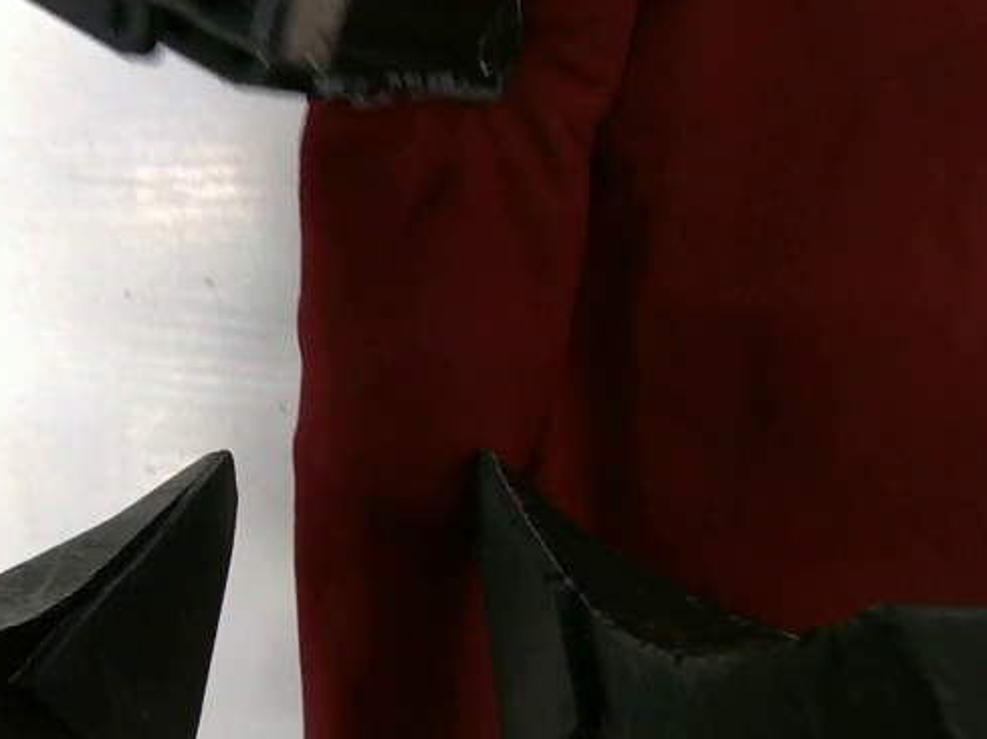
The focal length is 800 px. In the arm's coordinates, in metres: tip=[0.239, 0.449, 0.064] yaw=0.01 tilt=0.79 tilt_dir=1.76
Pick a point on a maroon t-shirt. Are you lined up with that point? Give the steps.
Maroon t-shirt: at (693, 277)
Going straight down, the gripper lands at: (357, 472)
Error right in the image ~ 0.067 m
Error up in the image ~ 0.038 m
Image right, in the arm's axes = (cos(yaw), sin(yaw)) = (cos(0.01), sin(0.01)) = (1.000, 0.010)
Image up, in the arm's axes = (-sin(yaw), cos(yaw)) = (-0.010, 1.000)
Move = error right * image right + error up * image up = 0.067 * (1.000, 0.010) + 0.038 * (-0.010, 1.000) = (0.067, 0.039) m
Target = tip + move = (0.239, 0.449) + (0.067, 0.039) = (0.306, 0.488) m
Distance to move = sqrt(0.067**2 + 0.039**2) = 0.078 m
Lined up (within 0.02 m)? 0.078 >= 0.02, so no
